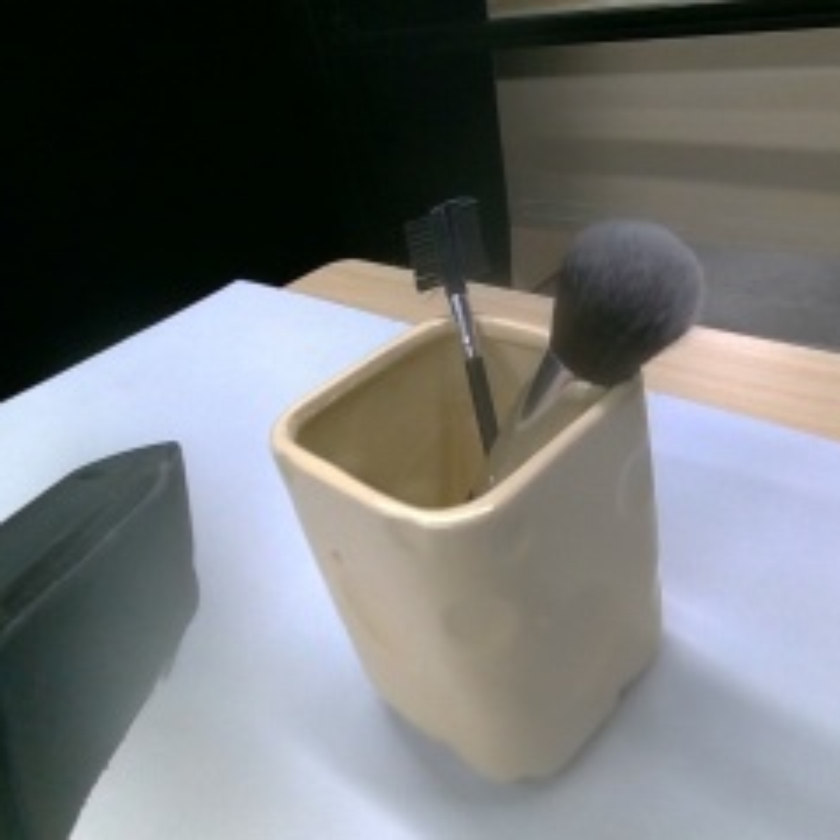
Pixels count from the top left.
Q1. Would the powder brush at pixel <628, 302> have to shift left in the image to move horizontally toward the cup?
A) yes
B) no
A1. A

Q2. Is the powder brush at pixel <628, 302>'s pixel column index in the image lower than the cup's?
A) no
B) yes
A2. A

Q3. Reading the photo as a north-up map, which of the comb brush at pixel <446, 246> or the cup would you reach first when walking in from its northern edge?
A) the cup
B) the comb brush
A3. B

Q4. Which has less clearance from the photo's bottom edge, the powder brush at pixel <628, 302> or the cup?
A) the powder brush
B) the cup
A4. B

